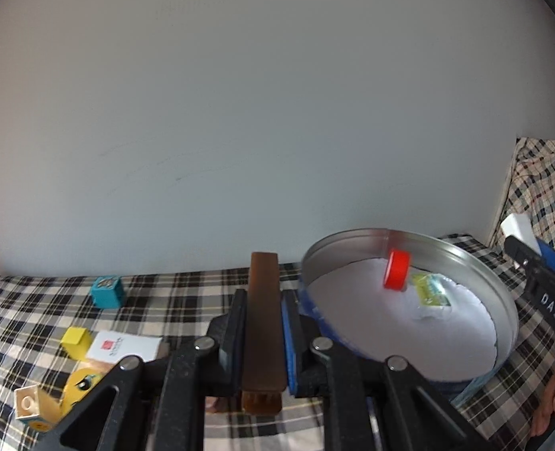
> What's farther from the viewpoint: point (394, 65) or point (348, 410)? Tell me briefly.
Depth comparison of point (394, 65) and point (348, 410): the farther is point (394, 65).
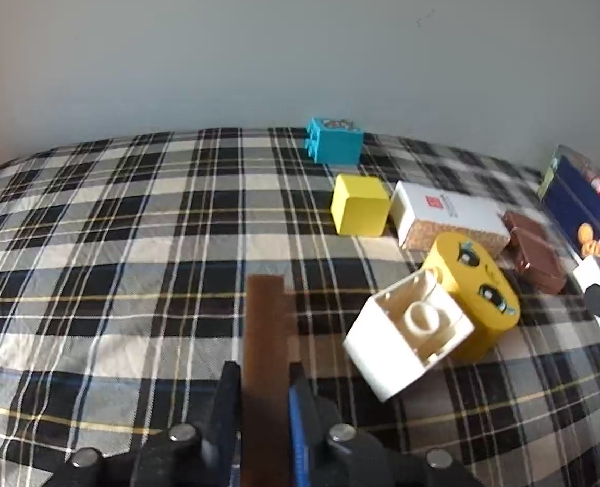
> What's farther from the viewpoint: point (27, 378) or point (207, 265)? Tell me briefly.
Depth comparison of point (27, 378) and point (207, 265): the farther is point (207, 265).
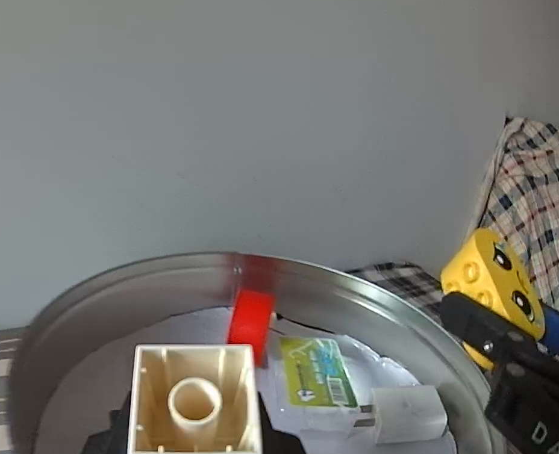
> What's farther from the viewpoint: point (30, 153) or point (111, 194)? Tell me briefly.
Depth comparison of point (30, 153) and point (111, 194): the farther is point (111, 194).
